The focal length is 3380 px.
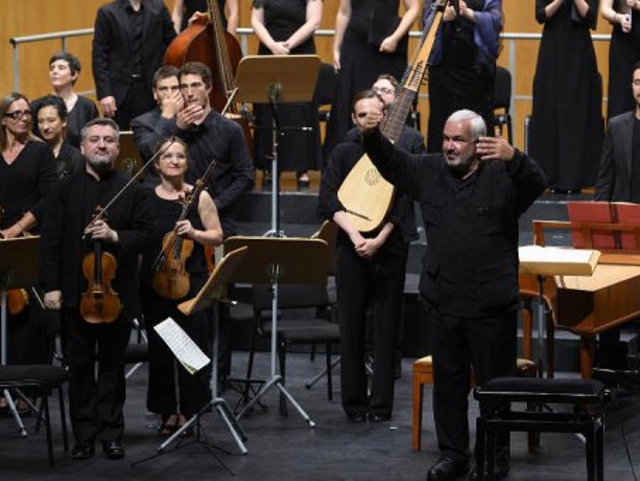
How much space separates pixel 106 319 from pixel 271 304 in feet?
8.23

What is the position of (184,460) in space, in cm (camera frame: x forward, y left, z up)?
(1446, 58, -94)

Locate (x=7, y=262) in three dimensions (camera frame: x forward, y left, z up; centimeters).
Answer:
(1511, 139, -10)

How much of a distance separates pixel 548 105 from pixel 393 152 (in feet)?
23.9

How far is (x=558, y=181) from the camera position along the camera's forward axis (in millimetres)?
21150

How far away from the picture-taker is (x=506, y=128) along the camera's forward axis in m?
24.3

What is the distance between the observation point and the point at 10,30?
26780mm

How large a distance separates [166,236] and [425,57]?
1400 mm

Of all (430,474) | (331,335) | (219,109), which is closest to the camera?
(430,474)

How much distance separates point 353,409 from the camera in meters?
15.9

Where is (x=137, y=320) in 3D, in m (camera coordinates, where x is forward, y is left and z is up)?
(17.46, 0.94, -0.41)

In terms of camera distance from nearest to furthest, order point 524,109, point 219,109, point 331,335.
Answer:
1. point 331,335
2. point 219,109
3. point 524,109

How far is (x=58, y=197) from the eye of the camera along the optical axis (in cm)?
1446

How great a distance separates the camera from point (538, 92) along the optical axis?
21042 mm

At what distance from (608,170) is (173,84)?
222cm

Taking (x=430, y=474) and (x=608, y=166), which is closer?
(x=430, y=474)

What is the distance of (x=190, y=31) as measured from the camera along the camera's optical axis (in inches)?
755

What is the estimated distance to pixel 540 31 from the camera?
81.7 ft

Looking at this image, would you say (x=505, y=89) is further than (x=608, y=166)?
Yes

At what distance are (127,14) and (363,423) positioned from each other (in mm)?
5822

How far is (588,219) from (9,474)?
3206mm

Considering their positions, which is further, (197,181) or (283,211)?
(283,211)

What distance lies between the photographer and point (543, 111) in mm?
21042
